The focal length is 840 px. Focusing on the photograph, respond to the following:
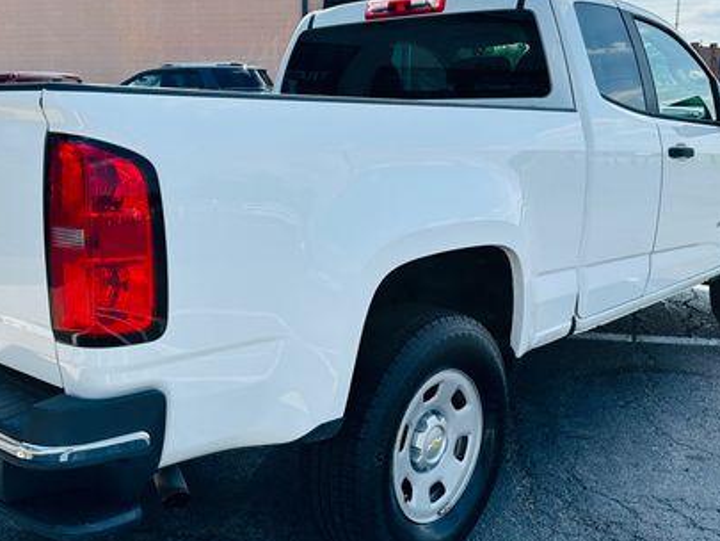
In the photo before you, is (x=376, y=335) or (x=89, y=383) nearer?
(x=89, y=383)

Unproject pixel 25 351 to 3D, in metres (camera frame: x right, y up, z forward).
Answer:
(-0.83, -0.20, 2.05)

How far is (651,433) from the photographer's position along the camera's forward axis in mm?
4019

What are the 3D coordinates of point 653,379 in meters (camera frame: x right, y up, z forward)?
(1.59, -0.59, 4.73)

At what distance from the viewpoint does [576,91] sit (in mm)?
3441

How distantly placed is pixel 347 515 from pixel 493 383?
0.76m

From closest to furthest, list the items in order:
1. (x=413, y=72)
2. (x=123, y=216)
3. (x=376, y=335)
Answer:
(x=123, y=216) → (x=376, y=335) → (x=413, y=72)

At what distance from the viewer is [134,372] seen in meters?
1.94

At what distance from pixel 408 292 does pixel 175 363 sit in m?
1.29

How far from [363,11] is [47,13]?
73.2 feet

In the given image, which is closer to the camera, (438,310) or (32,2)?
(438,310)

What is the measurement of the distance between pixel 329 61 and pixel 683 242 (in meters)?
1.97

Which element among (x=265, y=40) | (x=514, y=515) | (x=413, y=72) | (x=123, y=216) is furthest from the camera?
(x=265, y=40)

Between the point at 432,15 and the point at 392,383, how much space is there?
6.37 ft

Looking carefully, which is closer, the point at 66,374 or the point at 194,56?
the point at 66,374

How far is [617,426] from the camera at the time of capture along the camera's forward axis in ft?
13.4

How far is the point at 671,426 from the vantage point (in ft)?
13.5

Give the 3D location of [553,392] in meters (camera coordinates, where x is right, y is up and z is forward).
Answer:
(1.01, -0.64, 4.51)

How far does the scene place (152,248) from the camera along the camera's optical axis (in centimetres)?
189

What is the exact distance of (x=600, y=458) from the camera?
3.74 meters

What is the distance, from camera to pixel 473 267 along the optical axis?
10.7 feet

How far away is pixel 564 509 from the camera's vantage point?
3285 mm

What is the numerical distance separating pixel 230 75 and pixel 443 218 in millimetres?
13388
